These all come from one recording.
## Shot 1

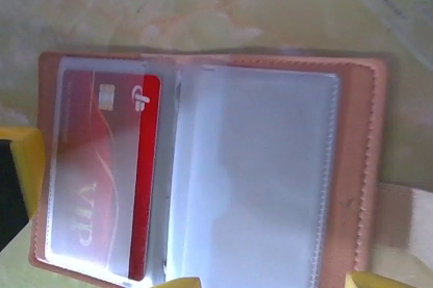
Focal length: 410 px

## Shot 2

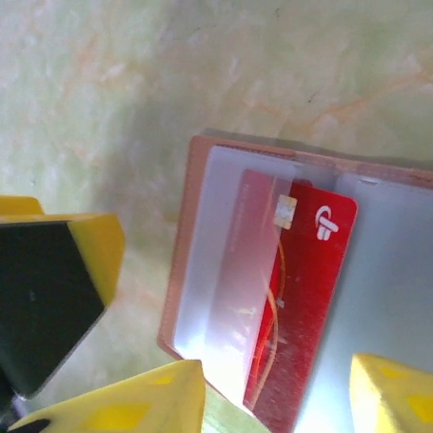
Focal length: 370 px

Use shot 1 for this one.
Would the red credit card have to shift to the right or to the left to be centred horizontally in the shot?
right

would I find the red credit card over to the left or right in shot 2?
right

